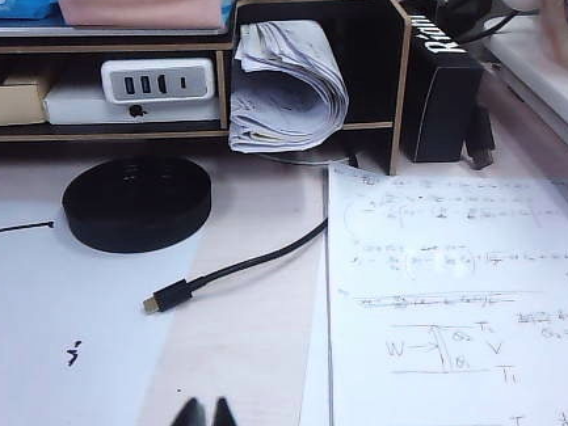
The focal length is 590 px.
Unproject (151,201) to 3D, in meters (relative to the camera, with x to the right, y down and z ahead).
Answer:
(-0.090, -0.008, 0.405)

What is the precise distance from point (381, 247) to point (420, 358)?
92 mm

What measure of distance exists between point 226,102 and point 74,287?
0.165 meters

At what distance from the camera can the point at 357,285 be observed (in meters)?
0.352

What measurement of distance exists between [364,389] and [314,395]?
0.078ft

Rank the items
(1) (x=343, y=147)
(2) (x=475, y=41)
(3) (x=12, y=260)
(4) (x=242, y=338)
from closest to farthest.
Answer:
1. (4) (x=242, y=338)
2. (3) (x=12, y=260)
3. (1) (x=343, y=147)
4. (2) (x=475, y=41)

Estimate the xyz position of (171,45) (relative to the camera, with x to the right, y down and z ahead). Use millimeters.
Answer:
(-76, -113, 392)

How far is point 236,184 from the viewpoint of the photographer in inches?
17.66

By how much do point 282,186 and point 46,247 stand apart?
0.554 feet

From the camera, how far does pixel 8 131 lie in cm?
43.1

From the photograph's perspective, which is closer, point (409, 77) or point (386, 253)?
point (386, 253)

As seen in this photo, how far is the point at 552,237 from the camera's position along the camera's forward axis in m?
0.391

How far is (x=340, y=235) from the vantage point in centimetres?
39.2

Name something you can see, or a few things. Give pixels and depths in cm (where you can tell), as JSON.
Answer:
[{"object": "black round puck", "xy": [138, 202], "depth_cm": 40.3}, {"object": "USB cable", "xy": [168, 295]}]

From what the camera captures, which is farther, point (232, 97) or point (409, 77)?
point (409, 77)

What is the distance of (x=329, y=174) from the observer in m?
0.454

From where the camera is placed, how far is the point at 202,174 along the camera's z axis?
423 millimetres

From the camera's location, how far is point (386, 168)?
46.0 centimetres
